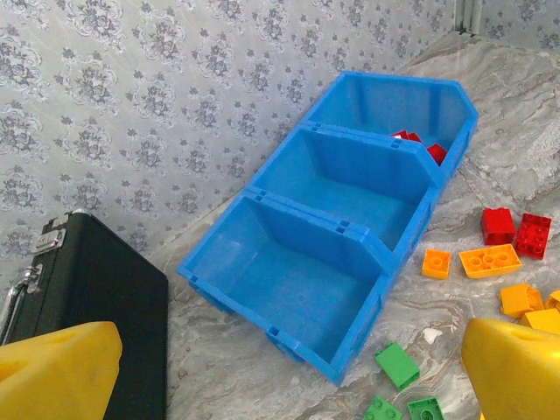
Roughly how far is the blue tray at pixel (306, 254) from the black case at pixel (92, 279) in the actual scene? No need to be exact.
approx. 12 inches
How about the blue tray at pixel (306, 254), does it exceed 20 inches across? Return a boolean.
false
Give me the range from the camera to the small green brick at pixel (401, 369). No need to be exact.
approx. 15 inches
what is distance of the blue tray at pixel (306, 254) to the camera
No need to be exact.
approx. 21 inches
